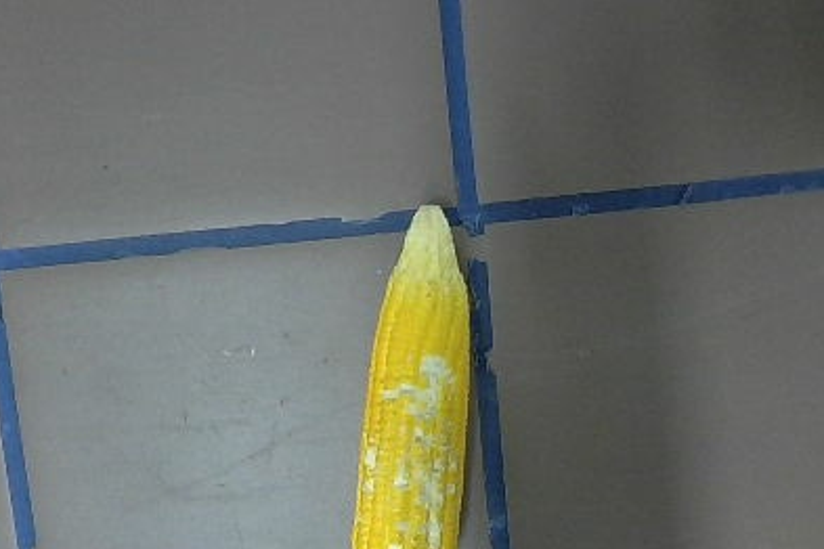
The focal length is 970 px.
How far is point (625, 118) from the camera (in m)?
0.47
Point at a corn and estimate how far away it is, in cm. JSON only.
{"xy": [414, 443], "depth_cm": 44.4}
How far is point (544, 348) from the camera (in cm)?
48.6
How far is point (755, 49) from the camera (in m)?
0.46
